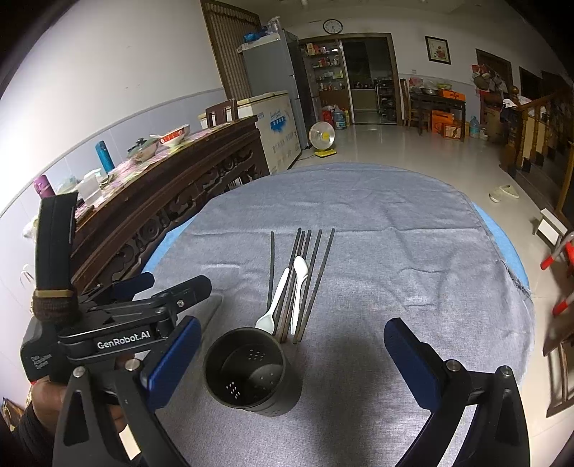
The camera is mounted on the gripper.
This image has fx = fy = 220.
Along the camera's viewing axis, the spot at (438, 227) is 15 inches out.
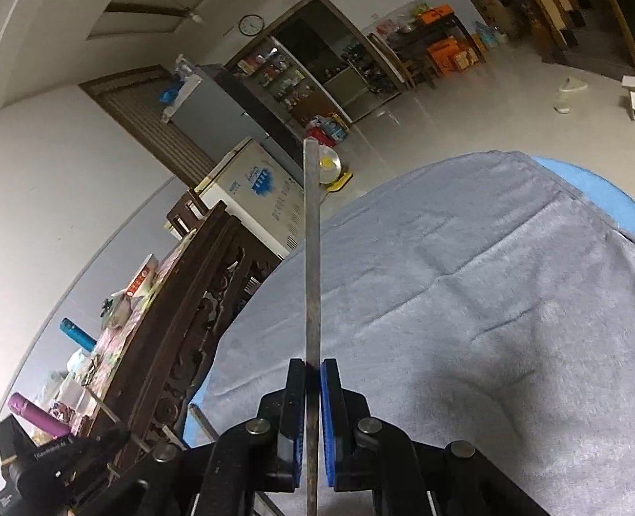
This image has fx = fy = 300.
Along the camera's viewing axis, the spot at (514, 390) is 9 inches out.
